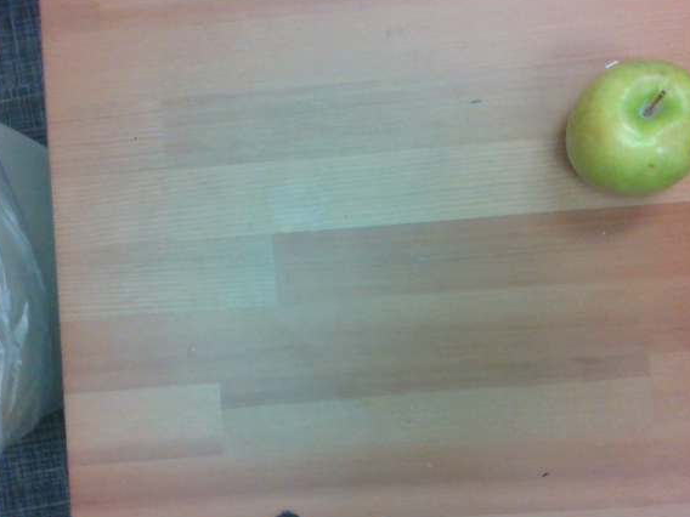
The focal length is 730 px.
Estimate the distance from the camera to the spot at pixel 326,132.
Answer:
approximately 44.4cm
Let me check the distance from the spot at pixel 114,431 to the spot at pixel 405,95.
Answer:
approximately 26.6cm
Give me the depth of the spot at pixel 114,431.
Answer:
approximately 43.9cm
